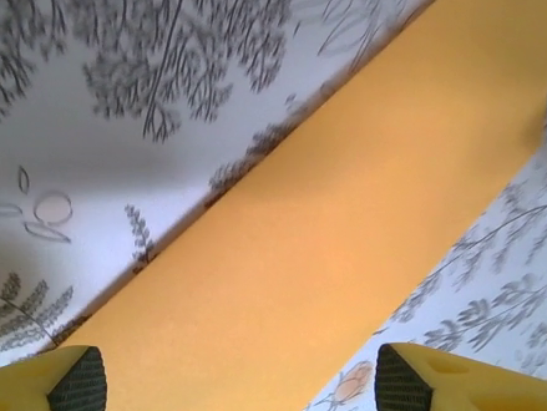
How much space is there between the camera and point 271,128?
0.118 m

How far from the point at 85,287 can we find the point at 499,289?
0.197m

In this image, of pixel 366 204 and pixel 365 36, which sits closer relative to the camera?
pixel 365 36

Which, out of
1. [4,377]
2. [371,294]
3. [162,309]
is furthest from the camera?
[371,294]

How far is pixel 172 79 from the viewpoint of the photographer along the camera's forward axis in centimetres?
9.8

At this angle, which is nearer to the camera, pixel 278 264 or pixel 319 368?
pixel 278 264

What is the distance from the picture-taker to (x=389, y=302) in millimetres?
180

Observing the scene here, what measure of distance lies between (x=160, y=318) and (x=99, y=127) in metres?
0.051

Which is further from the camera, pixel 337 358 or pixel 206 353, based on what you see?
pixel 337 358

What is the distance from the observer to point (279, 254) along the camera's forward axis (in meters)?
0.135

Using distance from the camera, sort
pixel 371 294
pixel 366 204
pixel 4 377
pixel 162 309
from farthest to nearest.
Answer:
pixel 371 294
pixel 366 204
pixel 162 309
pixel 4 377

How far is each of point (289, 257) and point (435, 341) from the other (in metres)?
0.110

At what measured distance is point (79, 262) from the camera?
10.0 cm

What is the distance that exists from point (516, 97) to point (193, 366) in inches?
5.67

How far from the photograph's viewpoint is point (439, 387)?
0.244ft

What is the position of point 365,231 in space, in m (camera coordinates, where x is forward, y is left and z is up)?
(0.155, -0.028, -0.008)

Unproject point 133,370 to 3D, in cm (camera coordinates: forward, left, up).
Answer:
(11.9, 3.5, -4.1)

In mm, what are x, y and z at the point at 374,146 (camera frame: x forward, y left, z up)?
(142, -29, 17)

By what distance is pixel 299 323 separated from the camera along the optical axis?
152 mm

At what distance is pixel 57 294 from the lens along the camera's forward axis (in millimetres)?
100

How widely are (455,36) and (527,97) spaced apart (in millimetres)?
55

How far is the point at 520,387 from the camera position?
0.075 m

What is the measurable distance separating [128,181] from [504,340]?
23.3 cm
